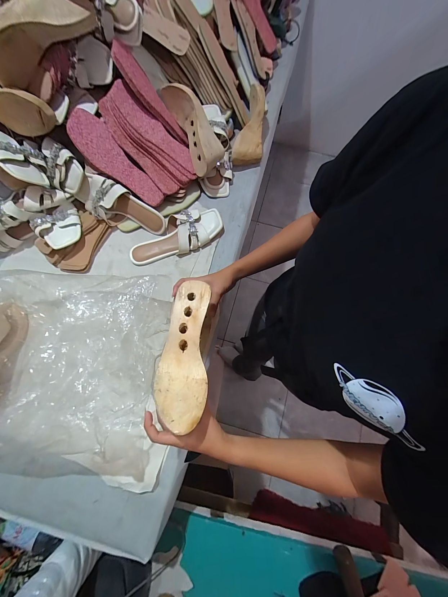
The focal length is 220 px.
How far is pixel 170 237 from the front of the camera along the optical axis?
1.885 feet

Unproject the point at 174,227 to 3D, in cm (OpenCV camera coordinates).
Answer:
(-12.9, -18.3, 57.7)

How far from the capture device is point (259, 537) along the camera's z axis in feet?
1.704

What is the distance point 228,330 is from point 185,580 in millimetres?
899

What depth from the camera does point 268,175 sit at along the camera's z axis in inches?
62.16

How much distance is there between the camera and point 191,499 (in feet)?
2.790

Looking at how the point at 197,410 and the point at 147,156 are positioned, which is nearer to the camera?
the point at 197,410

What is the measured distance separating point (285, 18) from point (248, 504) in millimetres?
1799

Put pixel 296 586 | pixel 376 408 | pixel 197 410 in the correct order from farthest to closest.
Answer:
pixel 296 586
pixel 197 410
pixel 376 408

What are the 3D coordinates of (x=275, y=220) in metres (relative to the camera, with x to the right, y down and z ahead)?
(0.344, -0.522, 1.494)

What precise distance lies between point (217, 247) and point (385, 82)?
5.082ft

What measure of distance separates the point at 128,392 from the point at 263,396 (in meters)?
0.910

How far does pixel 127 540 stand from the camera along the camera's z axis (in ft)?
1.305

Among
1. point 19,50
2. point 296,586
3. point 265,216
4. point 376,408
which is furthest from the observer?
point 265,216

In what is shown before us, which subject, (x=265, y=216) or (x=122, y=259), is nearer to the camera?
(x=122, y=259)

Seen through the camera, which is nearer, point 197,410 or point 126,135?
point 197,410

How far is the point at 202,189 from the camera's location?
2.029 feet

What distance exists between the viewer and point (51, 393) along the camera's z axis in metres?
0.433

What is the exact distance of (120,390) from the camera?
459mm

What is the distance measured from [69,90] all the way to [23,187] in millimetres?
242

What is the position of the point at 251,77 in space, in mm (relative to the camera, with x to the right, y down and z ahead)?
(84, -680, 687)

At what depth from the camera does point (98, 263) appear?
0.552 metres

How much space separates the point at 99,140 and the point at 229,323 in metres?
0.970
